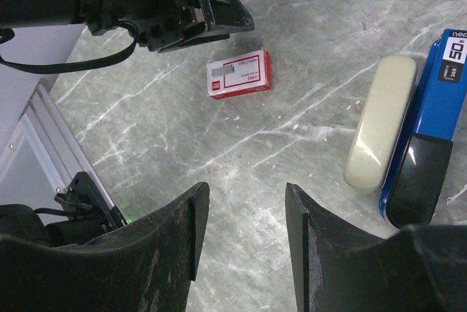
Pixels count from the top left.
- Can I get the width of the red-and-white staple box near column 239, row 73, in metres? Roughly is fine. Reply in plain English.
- Side to side, the width of the red-and-white staple box near column 239, row 73 is about 0.04 m.
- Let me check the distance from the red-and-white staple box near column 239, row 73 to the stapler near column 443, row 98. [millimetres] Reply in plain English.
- The real-world distance between the red-and-white staple box near column 239, row 73 and the stapler near column 443, row 98 is approximately 183 mm.
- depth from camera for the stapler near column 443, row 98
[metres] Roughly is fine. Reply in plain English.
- From where the picture was taken, the stapler near column 443, row 98 is about 0.19 m away.
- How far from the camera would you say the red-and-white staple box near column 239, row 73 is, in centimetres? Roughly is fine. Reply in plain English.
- The red-and-white staple box near column 239, row 73 is at a depth of 29 cm.
